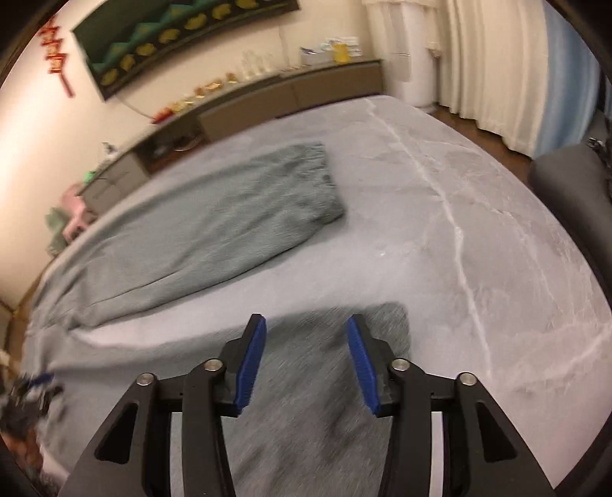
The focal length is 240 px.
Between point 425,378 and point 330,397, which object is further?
point 330,397

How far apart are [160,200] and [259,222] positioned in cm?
22.0

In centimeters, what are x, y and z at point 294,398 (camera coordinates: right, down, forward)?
(-0.7, 9.5, 13.8)

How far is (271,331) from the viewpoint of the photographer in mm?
173

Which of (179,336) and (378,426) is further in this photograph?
(179,336)

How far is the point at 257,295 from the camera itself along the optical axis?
0.642ft

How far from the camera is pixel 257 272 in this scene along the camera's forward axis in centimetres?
21.0

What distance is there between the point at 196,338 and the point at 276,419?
0.327ft

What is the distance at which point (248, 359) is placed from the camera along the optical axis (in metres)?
0.082

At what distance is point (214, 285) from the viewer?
213 mm

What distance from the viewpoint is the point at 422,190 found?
0.720 ft

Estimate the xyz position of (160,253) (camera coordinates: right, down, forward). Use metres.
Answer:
(-0.179, -0.005, 0.253)

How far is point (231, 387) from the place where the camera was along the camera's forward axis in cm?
6.7

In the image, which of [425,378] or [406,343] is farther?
[406,343]

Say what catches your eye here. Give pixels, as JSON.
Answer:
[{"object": "bed", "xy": [478, 198]}, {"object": "sideboard", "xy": [290, 91]}]

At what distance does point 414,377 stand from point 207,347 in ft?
0.540

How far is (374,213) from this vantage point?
0.711 ft

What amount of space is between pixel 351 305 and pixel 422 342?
0.060 metres
